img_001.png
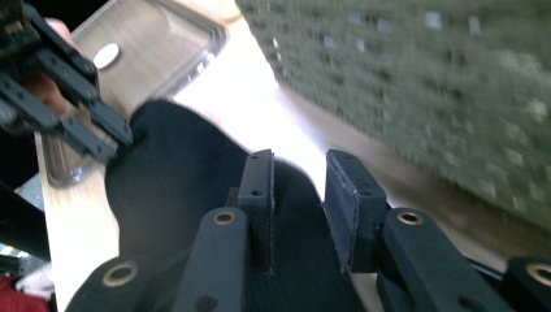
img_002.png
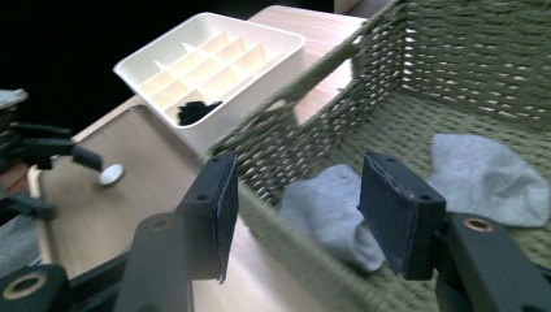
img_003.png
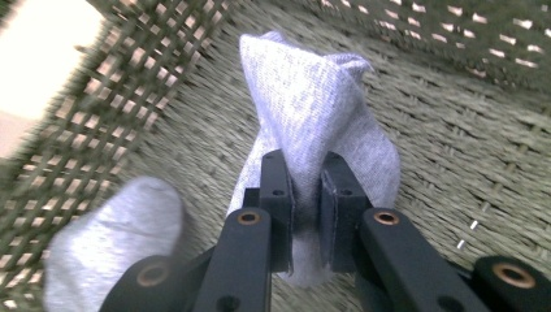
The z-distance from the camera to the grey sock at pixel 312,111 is 3.6 inches.
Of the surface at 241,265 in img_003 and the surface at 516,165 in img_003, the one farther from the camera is the surface at 516,165 in img_003.
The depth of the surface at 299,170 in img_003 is 3.7 inches.
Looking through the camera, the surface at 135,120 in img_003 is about 6.9 inches away.
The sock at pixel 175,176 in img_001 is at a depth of 7.2 inches.
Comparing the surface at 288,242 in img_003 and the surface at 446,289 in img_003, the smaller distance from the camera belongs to the surface at 446,289 in img_003.
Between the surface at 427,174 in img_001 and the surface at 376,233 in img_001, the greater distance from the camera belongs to the surface at 427,174 in img_001.
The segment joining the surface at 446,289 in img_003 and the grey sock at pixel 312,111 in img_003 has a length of 2.3 inches.
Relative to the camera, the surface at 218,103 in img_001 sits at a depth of 8.3 inches.
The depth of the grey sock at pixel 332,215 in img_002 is 9.1 inches.
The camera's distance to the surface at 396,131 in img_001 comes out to 4.8 inches.
